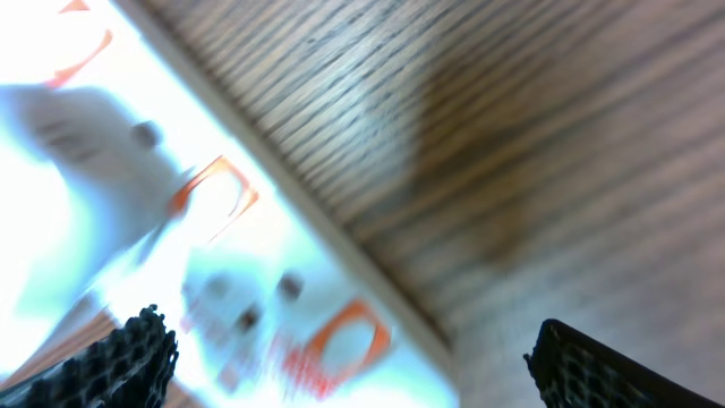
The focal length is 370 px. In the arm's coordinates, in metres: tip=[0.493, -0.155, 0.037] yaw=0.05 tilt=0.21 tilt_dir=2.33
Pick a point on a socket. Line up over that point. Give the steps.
Socket: pixel (215, 195)
Spot straight below the gripper: (363, 317)
Gap right in the picture ~ -0.039 m
Gap up in the picture ~ 0.034 m
Picture right, in the arm's axes = (cos(yaw), sin(yaw)) = (cos(0.05), sin(0.05)) = (0.999, 0.050)
Picture up, in the arm's axes = (-sin(yaw), cos(yaw)) = (-0.050, 0.999)
Move = gap right * picture right + gap up * picture up = -0.039 * (0.999, 0.050) + 0.034 * (-0.050, 0.999) = (-0.041, 0.032) m
New position = tip + move = (0.493, -0.155) + (-0.041, 0.032) = (0.452, -0.123) m
Length of the move = sqrt((-0.041)**2 + 0.032**2) = 0.052 m
Lined up to begin with (within 0.02 m)? 0.052 >= 0.02, so no
